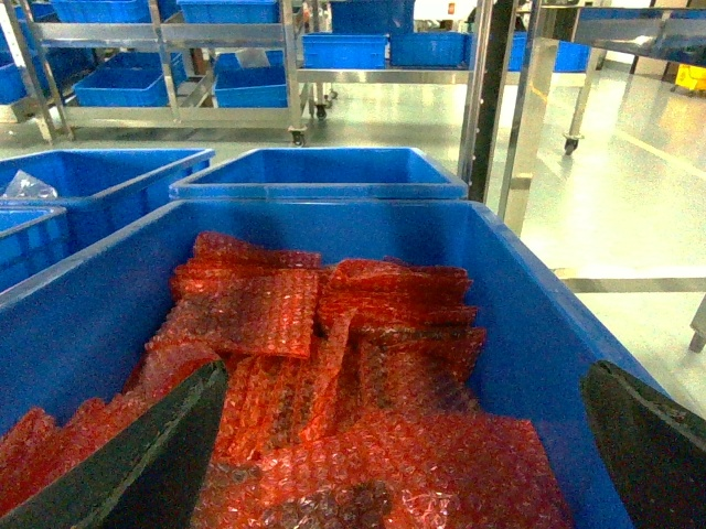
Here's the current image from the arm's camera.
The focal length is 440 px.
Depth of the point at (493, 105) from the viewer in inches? From the viewpoint of this photo, the point at (493, 105) is 28.6 inches away.
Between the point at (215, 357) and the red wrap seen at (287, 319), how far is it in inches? The red wrap seen at (287, 319) and the point at (215, 357) sit about 3.1 inches from each other.
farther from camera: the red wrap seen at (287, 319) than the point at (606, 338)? Yes.
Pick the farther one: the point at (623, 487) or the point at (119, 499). Between the point at (623, 487) and the point at (119, 499), the object deeper in the scene is the point at (623, 487).
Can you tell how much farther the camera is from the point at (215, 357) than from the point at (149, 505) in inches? Seen from the camera, the point at (215, 357) lies further off than the point at (149, 505) by about 9.8 inches.
